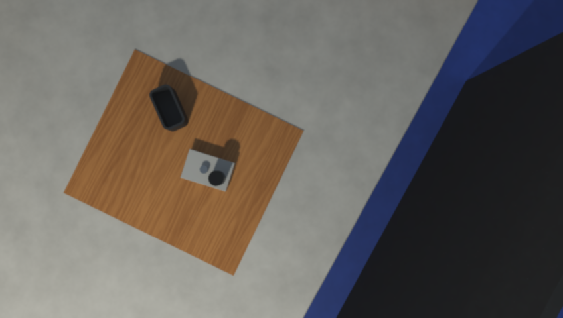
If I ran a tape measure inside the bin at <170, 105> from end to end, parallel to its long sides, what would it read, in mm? 68 millimeters
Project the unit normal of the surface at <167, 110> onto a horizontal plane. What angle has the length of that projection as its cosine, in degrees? 90 degrees
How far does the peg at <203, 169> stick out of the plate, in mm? 7 millimeters
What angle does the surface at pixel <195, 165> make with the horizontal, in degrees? 0 degrees
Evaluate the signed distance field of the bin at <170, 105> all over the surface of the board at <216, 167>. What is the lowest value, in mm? 42 millimeters
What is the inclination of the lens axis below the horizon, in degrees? 88 degrees
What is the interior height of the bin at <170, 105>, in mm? 34 millimeters
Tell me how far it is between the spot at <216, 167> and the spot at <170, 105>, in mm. 141 millimeters
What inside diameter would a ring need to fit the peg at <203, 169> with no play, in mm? 15 millimeters
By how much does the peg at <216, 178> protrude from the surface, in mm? 30 millimeters
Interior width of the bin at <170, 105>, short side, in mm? 33 millimeters
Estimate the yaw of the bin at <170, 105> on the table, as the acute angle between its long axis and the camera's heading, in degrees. 21 degrees
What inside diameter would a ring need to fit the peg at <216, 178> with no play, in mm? 27 millimeters
